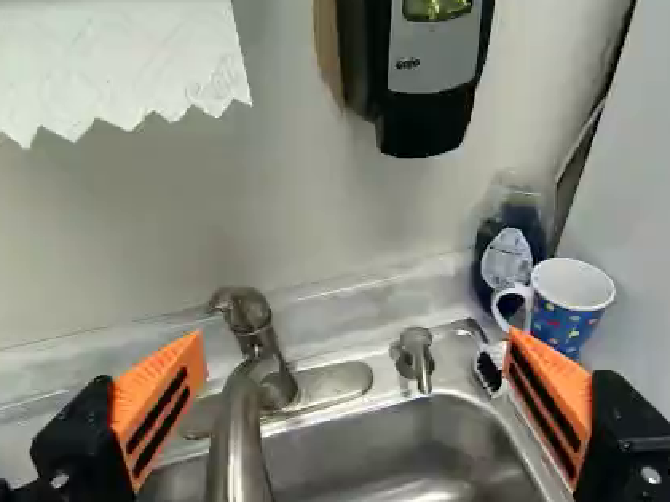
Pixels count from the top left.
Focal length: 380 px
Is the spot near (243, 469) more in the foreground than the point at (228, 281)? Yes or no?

yes

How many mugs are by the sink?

Just one

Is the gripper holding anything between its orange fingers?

No, nothing

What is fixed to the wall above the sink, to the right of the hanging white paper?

A black and grey soap dispenser is mounted on the wall there.

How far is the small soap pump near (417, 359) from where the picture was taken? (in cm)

It's about 48.0 centimetres away.

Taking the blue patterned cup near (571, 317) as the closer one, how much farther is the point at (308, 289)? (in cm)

The point at (308, 289) is farther by 13.4 centimetres.

